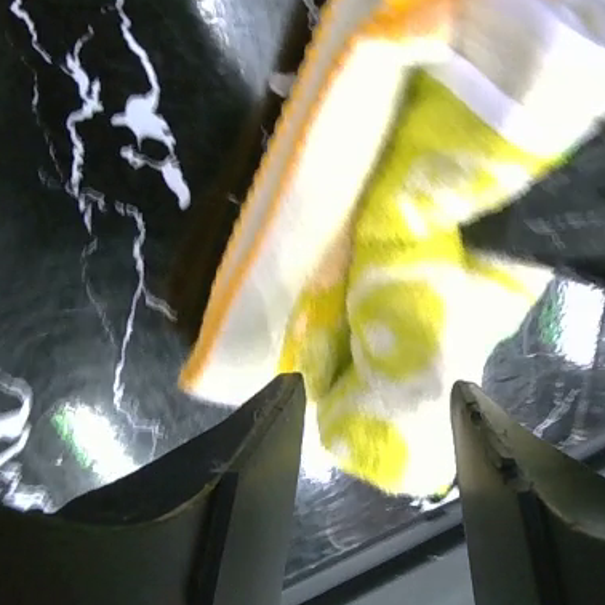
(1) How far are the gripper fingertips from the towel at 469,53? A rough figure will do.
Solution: roughly 8 cm
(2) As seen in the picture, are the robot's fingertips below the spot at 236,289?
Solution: yes
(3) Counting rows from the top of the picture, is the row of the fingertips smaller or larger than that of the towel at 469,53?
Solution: larger
